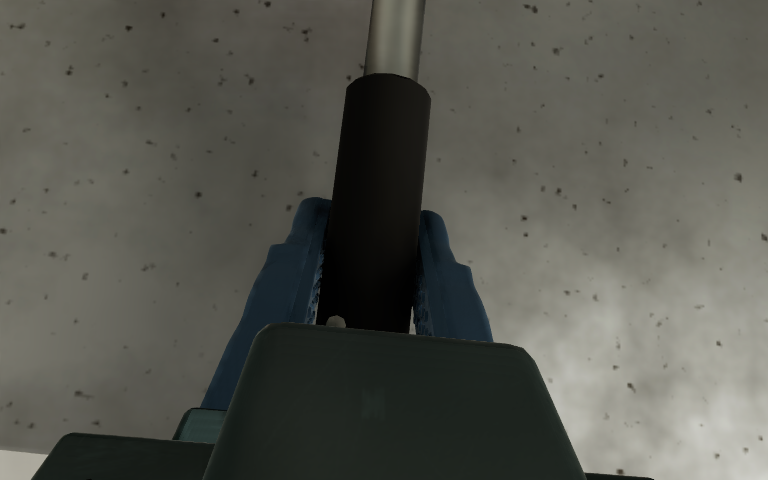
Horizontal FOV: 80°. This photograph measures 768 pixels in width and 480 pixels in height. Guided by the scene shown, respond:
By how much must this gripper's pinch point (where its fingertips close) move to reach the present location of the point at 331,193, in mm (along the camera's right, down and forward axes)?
(-22, -18, 66)

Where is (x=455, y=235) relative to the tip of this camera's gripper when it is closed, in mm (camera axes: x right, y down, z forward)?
(42, 3, 68)

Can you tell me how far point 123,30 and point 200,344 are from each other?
0.168 m

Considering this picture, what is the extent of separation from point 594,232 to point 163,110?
233 mm

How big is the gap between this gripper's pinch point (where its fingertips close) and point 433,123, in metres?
0.101

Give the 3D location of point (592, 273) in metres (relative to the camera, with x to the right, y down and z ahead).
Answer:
(0.109, 0.018, 0.239)

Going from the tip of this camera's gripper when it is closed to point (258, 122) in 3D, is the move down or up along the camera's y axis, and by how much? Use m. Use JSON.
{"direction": "up", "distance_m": 0.055}

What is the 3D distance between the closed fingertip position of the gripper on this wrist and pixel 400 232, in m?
0.040

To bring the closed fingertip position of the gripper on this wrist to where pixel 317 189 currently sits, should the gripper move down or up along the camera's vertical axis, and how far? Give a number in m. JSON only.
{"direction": "up", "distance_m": 0.020}

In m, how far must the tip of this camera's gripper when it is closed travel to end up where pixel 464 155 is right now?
0.098

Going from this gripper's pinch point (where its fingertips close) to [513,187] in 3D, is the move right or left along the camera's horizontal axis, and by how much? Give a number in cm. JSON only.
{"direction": "right", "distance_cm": 7.4}

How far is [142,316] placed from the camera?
217 millimetres

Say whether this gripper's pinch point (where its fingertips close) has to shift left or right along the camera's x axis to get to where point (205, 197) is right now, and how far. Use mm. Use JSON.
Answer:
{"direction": "left", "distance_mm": 84}

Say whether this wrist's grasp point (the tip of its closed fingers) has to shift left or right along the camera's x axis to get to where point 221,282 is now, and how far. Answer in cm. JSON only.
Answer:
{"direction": "left", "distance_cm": 7.4}

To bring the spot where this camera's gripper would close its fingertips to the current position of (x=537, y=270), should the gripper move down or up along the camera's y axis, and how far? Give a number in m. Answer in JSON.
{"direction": "down", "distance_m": 0.021}

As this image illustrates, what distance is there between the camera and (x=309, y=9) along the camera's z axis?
0.251m

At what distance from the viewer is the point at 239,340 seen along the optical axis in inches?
3.62

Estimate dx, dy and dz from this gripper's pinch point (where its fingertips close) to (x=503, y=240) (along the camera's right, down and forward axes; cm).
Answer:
(6.7, 0.6, 7.0)

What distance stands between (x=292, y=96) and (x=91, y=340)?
0.153 metres

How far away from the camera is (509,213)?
0.241 metres
